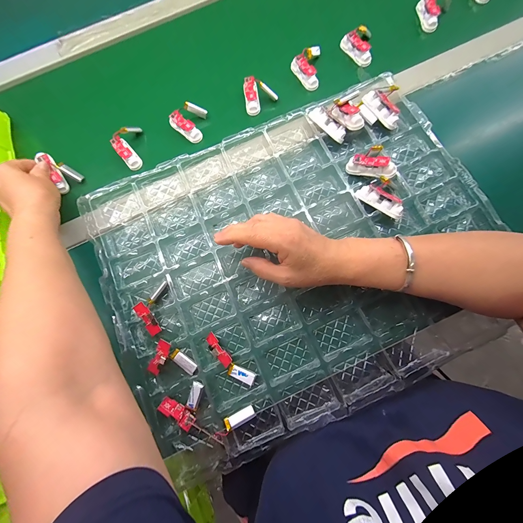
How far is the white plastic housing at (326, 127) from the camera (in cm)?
34.5
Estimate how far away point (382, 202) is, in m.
0.308
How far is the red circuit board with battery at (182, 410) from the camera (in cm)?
28.5
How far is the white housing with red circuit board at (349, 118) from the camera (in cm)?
34.2
